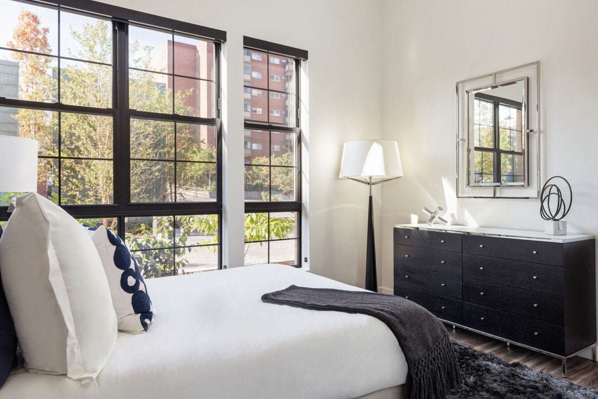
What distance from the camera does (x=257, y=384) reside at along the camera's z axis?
1.23 meters

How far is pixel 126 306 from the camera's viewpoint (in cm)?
140

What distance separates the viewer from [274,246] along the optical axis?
374cm

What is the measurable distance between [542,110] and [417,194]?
1318 mm

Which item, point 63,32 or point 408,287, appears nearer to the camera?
point 63,32

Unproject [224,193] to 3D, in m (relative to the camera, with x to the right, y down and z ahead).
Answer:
(-0.64, -0.05, 3.38)

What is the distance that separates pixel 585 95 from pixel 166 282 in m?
2.98

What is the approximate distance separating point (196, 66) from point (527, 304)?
3050mm

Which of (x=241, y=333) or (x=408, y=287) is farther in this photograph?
(x=408, y=287)

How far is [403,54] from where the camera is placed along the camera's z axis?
13.5 ft

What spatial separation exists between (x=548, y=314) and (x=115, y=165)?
3.11 meters

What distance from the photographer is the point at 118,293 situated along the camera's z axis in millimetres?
1420

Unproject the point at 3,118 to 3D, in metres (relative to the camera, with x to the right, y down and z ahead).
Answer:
(-1.93, -0.53, 2.56)

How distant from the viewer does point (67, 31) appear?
2765 millimetres

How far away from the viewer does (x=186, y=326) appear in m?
1.44

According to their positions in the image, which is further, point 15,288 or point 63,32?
point 63,32

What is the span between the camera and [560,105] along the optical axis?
286cm

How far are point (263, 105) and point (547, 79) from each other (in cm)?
228

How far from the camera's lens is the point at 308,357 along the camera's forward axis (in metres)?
1.34

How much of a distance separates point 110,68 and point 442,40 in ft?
9.51

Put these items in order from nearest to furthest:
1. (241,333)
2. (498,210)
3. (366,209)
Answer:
(241,333) < (498,210) < (366,209)

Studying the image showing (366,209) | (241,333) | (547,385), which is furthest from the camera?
(366,209)

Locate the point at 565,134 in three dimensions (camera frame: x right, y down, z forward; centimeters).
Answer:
(189, -46, 283)
